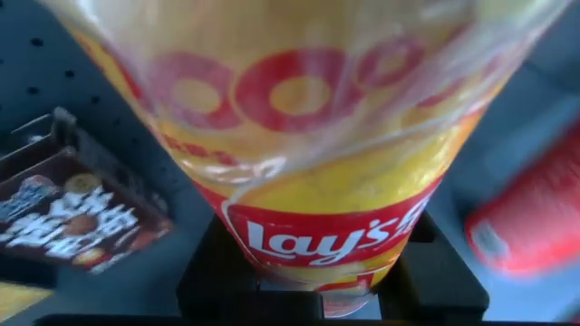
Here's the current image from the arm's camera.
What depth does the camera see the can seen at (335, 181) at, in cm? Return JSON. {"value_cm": 4.7}
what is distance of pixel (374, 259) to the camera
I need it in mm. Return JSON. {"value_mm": 68}
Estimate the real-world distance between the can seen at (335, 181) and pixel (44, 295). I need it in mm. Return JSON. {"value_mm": 356}
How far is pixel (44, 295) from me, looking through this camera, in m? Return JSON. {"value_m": 0.282}
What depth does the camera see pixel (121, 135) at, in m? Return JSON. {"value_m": 0.239}
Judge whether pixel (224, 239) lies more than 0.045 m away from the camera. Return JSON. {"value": true}
